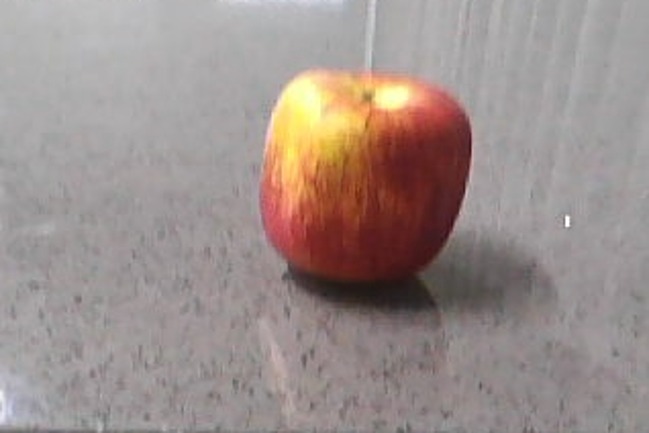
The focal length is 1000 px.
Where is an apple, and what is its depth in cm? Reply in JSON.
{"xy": [366, 148], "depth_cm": 31.4}
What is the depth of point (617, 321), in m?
0.34
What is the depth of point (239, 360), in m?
0.31
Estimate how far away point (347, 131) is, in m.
0.31
